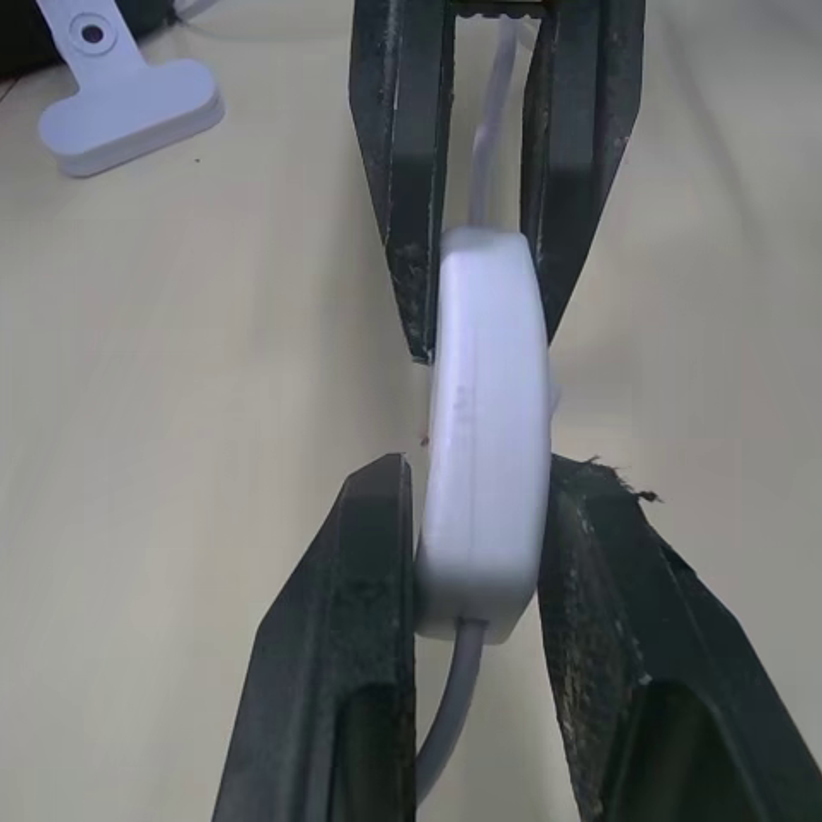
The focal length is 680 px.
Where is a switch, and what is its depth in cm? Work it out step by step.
Pixel: (482, 439)
Edges: (432, 411), (549, 421)
Apparent size = √((549 - 432)² + (421 - 411)²) = 117 px
Real size ≈ 1.4 cm
Distance = focal length × real size / apparent size = 680 × 1.4 / 117 = 8.1 cm
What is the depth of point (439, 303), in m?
0.093
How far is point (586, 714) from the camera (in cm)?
6.9
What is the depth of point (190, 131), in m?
0.285
